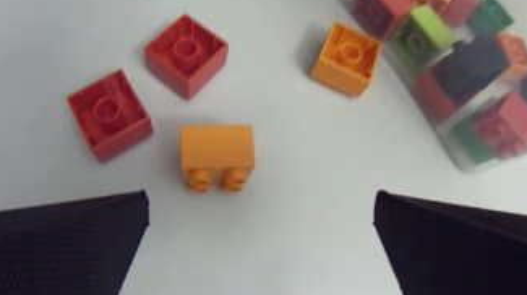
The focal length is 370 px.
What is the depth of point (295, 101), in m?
0.207
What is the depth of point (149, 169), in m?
0.175
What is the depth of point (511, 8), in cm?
13.1
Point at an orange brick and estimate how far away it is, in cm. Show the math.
Position in the image: (216, 154)
Edge pixels: (179, 158), (253, 158)
Size in pixels = 253 - 179 = 74 px
Actual size ≈ 3.1 cm
Depth = focal length × actual size / size in pixels = 370 × 3.1 / 74 = 15.5 cm
